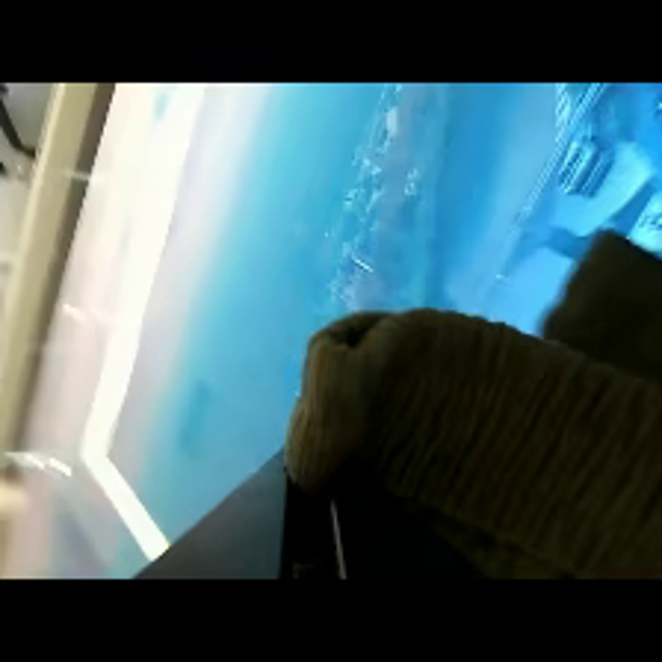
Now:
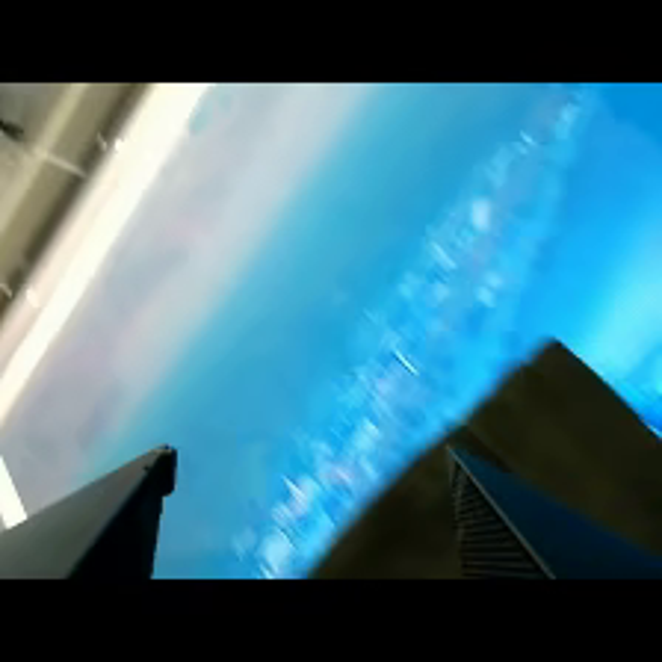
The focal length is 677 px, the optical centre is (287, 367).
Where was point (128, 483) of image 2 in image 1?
on the gripper
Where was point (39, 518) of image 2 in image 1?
on the gripper
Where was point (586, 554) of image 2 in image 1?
on the gripper
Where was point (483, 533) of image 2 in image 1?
on the gripper
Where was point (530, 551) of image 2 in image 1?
on the gripper
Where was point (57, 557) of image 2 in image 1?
on the gripper
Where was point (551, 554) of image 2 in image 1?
on the gripper
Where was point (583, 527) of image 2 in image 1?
on the gripper
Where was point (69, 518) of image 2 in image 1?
on the gripper
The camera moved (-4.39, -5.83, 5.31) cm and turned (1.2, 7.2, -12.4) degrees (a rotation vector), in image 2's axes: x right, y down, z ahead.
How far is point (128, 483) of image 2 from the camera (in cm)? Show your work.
Same point in image 1: it moves with the camera, so can't triangulate
Estimated depth ≈ 14.0 cm
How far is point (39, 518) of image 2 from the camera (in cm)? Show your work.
Same point in image 1: it moves with the camera, so can't triangulate
Estimated depth ≈ 12.2 cm
